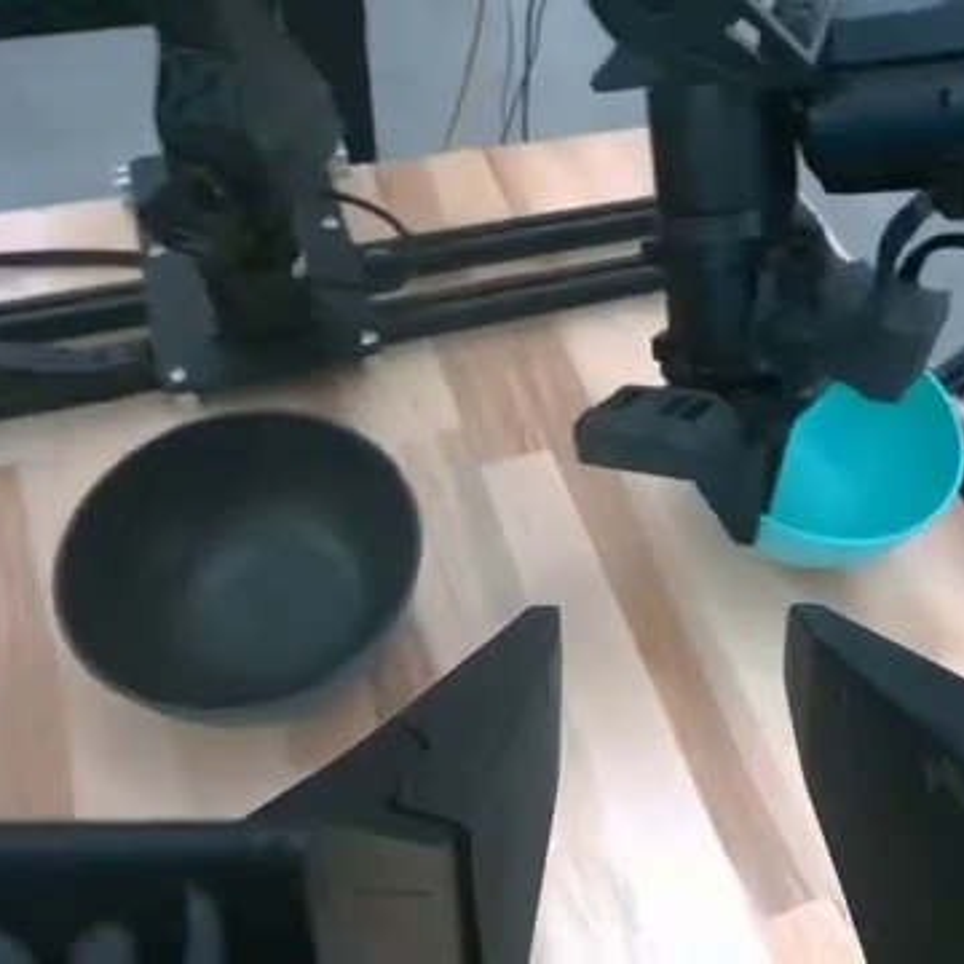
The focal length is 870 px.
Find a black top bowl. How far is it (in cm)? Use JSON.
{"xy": [242, 550], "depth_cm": 43.1}
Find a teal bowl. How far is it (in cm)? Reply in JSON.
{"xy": [871, 467], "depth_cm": 50.2}
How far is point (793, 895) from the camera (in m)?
0.386
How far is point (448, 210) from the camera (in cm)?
61.3
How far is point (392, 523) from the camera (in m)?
0.405
